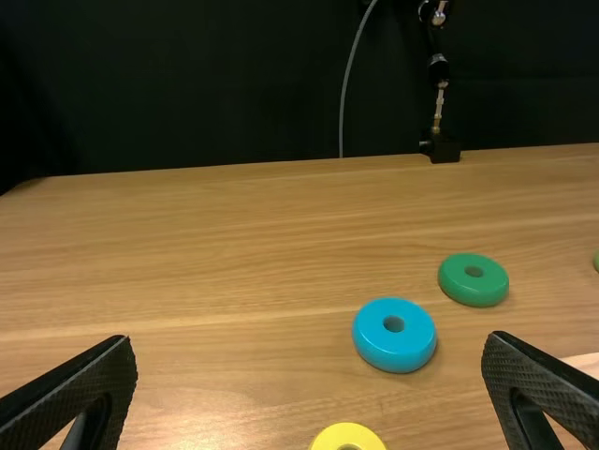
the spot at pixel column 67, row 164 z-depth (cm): 68
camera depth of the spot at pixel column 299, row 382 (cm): 25
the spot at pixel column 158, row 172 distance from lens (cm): 59
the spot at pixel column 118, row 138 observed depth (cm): 66
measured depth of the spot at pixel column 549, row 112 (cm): 71
